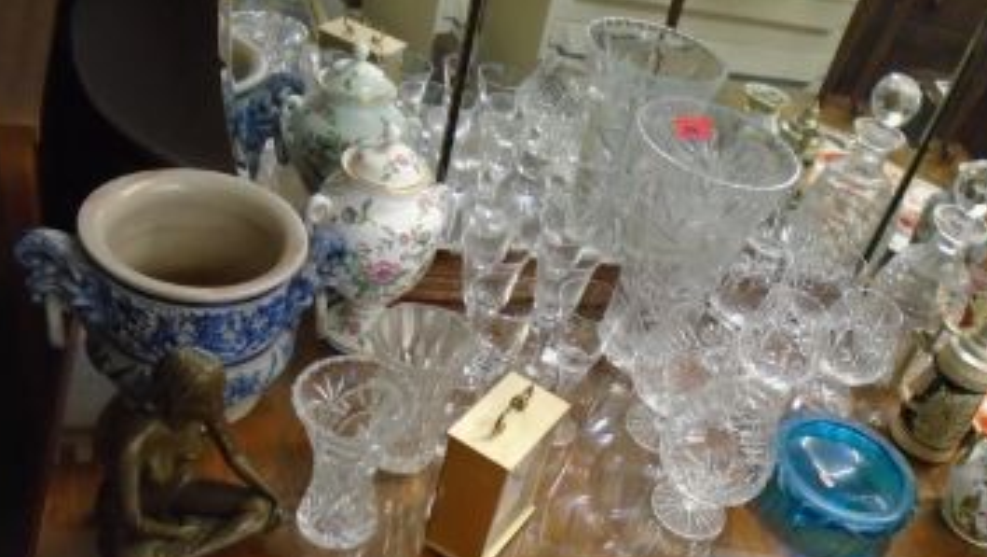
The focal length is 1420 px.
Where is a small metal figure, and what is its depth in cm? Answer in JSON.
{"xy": [169, 480], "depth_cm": 97.6}
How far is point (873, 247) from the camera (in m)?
1.450
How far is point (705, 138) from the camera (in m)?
1.284
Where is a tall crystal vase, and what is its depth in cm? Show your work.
Pixel: (689, 208)
Edges: (613, 362), (736, 113)
Size in the image = sqrt((736 - 613)^2 + (362 - 113)^2) = 278 px
True size ≈ 24.6 cm
Depth = focal length * true size / size in the image = 1420 * 24.6 / 278 = 125.7 cm
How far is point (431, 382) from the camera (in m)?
1.118
